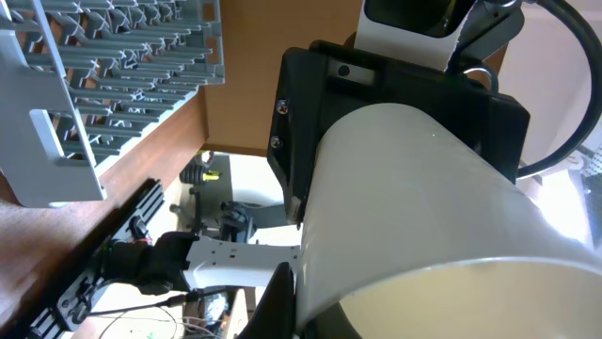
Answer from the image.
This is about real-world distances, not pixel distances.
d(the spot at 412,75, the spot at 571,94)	259.3cm
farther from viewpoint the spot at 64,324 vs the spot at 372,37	the spot at 64,324
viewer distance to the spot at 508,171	12.5cm
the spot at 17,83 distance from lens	27.6cm
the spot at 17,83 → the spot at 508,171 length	38.5cm
